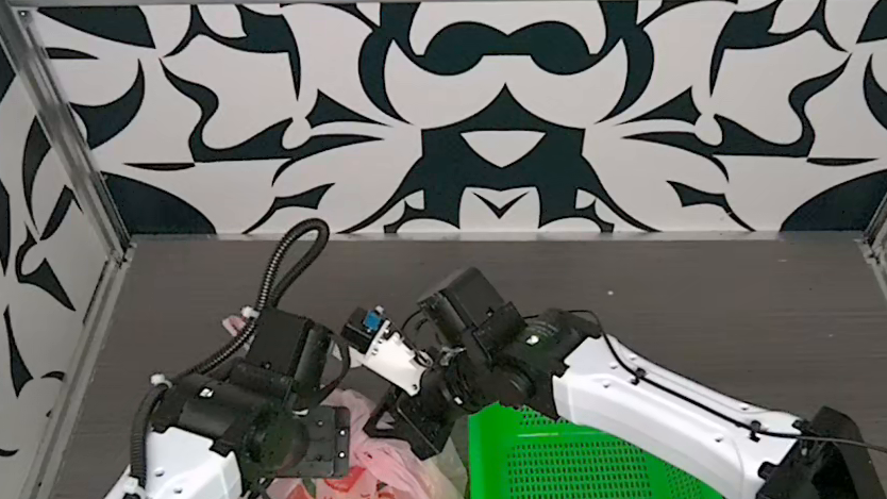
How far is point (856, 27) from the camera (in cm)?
103.2
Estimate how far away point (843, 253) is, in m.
1.262
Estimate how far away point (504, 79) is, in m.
1.085
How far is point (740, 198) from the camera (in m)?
1.236
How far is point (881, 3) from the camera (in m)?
1.006
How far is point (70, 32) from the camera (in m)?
1.027
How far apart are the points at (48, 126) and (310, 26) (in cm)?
39.6
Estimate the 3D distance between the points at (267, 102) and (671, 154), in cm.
58.2
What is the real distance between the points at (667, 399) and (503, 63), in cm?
62.8
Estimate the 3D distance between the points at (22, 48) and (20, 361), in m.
0.394
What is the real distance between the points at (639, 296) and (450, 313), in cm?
56.5
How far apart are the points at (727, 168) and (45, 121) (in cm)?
96.9
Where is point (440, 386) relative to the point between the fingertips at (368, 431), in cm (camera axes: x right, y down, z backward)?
7.8, -5.4, 9.2
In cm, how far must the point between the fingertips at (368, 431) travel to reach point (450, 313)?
20.3
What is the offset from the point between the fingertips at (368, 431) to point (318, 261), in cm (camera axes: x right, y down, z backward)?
-2.9, -16.8, 12.4
